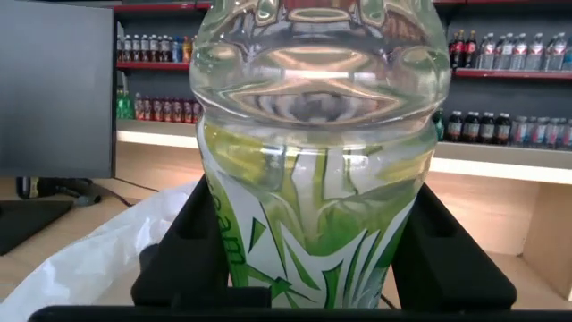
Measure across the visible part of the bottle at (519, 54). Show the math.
Actual size ≈ 19.4 cm
Endpoints: (516, 70), (524, 33)
Apparent size = √((524 - 516)² + (70 - 33)²) = 38 px
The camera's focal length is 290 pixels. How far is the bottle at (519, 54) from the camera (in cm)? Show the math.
Distance from the camera = focal length × actual size / apparent size = 290 × 19.4 / 38 = 148.1 cm
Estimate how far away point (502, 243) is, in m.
0.489
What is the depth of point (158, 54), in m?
1.854
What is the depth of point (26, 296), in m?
0.154
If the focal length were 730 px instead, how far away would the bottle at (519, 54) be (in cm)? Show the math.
Distance from the camera = focal length × actual size / apparent size = 730 × 19.4 / 38 = 372.7 cm
